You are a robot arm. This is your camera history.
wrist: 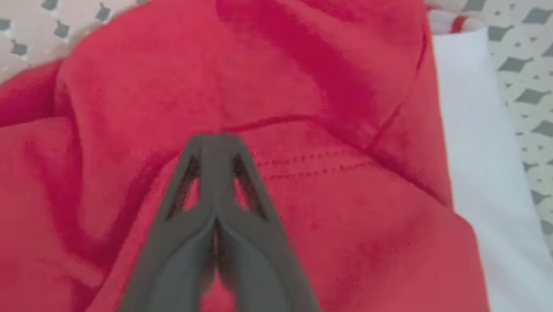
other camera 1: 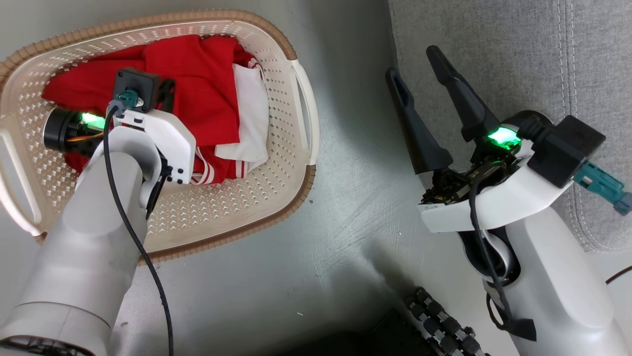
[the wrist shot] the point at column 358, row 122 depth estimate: 13.8 cm
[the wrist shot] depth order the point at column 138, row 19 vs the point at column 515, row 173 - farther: the point at column 515, row 173
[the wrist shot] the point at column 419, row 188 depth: 14.1 cm
